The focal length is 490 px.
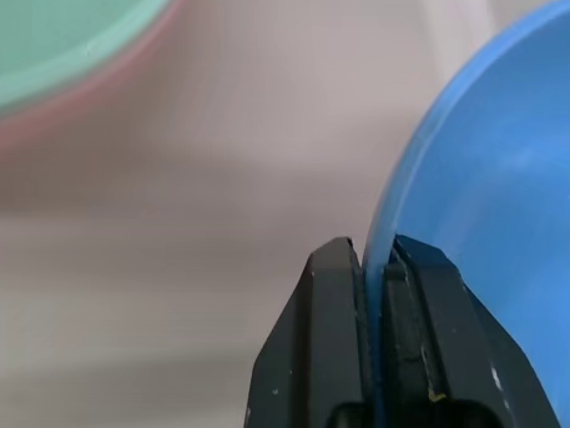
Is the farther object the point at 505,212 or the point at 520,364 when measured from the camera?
the point at 505,212

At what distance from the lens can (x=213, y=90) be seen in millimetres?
165

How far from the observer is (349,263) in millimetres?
77

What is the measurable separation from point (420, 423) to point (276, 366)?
0.77 inches

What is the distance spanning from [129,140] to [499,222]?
0.105 metres

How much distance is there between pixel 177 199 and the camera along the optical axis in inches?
5.94

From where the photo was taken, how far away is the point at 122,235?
14.0 centimetres

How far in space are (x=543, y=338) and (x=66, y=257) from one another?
128 mm

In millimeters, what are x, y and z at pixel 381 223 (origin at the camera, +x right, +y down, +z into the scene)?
(16, 2, 79)

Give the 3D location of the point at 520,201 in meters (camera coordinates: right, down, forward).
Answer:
(0.061, -0.003, 0.123)

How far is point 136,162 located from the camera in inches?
5.74

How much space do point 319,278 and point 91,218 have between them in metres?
0.086

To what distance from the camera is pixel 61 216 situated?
0.437ft

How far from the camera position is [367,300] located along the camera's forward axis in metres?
0.078

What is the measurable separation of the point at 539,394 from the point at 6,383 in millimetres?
115

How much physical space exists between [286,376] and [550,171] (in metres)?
0.097

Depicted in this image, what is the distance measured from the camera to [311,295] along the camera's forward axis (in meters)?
0.071

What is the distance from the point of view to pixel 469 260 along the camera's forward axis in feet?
0.402

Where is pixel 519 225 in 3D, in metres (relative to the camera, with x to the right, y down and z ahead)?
(0.061, 0.003, 0.124)

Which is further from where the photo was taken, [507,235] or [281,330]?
[507,235]

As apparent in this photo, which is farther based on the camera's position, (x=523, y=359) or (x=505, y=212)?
(x=505, y=212)
